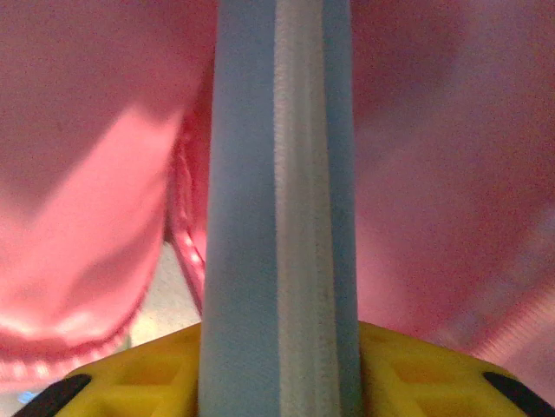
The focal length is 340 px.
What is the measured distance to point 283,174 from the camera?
0.200ft

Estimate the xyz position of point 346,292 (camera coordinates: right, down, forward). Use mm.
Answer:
(13, 15, 63)

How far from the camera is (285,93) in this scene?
2.52 inches

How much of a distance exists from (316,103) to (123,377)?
6.4 centimetres

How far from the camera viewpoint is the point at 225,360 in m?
0.057

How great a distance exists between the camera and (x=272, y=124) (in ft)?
0.206

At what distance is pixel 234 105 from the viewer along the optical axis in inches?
2.61

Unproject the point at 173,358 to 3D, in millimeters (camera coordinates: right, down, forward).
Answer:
(-22, 31, 70)

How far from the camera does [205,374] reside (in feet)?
0.202

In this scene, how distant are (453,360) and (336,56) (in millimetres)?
66

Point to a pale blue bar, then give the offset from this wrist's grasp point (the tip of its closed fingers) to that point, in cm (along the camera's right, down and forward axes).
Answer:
(277, 174), offset (-0.2, -4.1, -3.2)

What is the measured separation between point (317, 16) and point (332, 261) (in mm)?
49

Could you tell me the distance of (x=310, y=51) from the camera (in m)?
0.067

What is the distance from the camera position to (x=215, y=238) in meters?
0.062

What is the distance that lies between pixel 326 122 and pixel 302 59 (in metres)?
0.013
